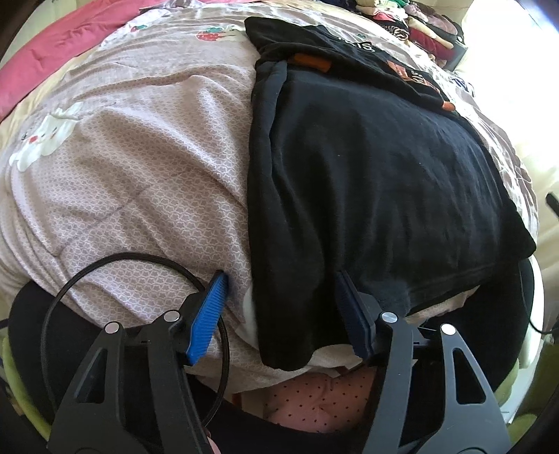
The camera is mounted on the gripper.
Is it the case that the black garment at (377, 182) is closer to the camera than the bedcover at (146, 182)? Yes or no?

no

Please determine how far apart the spot at (281, 92) and the bedcover at (146, 182) are. Give it in centimetres. Tell me briefly.

About 11.4 centimeters.

is the spot at (358, 144) closer than 7.4 centimeters to the camera
Yes or no?

no

How far is the spot at (281, 92) from me, looking through this camera (centimetres)? Tell me briefly.

Depth: 14.2 centimeters.

How distant is the black garment at (377, 182) from the spot at (222, 317) (centimetres)? Tell me briefly.

That's roughly 13.1 centimeters.

Camera distance of the spot at (234, 187) (centimetres)? Tell me briefly.

11.2 centimeters, roughly.

Depth-wise, the spot at (315, 126) or the spot at (164, 284): which comes first? Tell me briefly.

The spot at (164, 284), I think.

What's the range from the camera to the spot at (98, 202) (centimetres)? Tell me briefly.

It's about 10.1 centimeters away.

